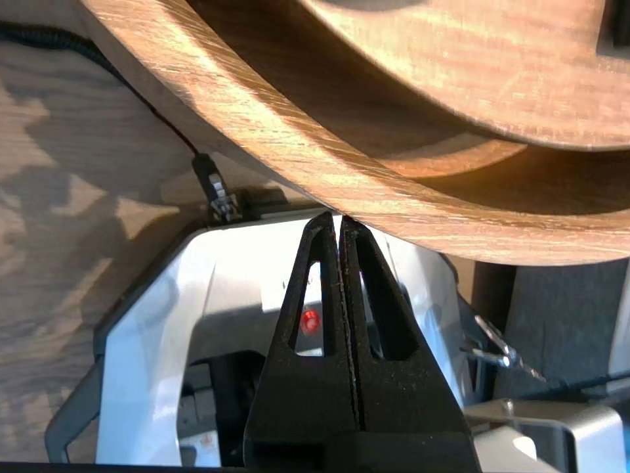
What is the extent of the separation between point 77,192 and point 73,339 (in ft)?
0.783

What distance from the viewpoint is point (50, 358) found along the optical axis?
664 mm

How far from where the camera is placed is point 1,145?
1.984 ft

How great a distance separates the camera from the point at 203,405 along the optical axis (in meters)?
0.523

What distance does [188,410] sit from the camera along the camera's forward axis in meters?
0.516

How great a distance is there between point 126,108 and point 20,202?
21.3 centimetres

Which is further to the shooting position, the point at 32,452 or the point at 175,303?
the point at 32,452

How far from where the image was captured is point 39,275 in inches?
25.31

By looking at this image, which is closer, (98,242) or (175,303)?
(175,303)

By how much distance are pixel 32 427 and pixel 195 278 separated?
1.549ft

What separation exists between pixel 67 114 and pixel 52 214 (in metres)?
0.153

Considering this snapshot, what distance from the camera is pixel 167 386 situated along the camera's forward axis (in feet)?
1.563

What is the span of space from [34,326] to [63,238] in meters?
0.147

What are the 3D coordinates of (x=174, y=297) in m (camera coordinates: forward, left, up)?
(0.461, 0.155, -0.067)

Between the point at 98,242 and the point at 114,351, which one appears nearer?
the point at 114,351

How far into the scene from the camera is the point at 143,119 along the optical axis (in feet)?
2.200

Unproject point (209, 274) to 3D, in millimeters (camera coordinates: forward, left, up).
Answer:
(470, 117, -43)

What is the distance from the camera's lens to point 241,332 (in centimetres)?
49.6

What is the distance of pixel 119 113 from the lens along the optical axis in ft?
2.155

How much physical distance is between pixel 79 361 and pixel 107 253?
0.611ft

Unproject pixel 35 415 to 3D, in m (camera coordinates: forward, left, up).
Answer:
(0.670, 0.455, -0.291)
